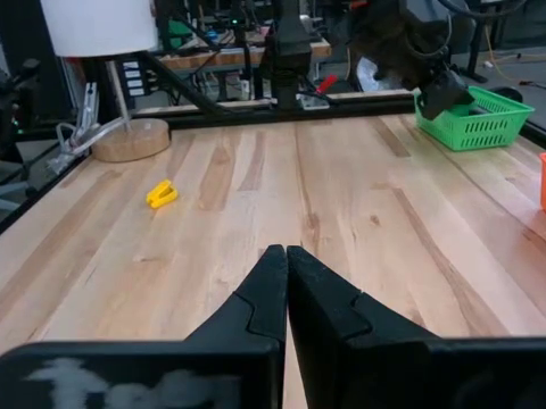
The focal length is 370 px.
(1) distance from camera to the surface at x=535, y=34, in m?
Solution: approx. 4.208m
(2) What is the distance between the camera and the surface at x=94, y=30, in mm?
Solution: approx. 528mm
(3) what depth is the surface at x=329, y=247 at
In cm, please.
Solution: approx. 37.6cm
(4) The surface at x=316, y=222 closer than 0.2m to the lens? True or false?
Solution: false
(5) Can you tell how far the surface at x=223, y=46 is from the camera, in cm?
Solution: approx. 173.0cm
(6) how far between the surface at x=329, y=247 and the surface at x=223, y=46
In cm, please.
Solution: approx. 159.3cm
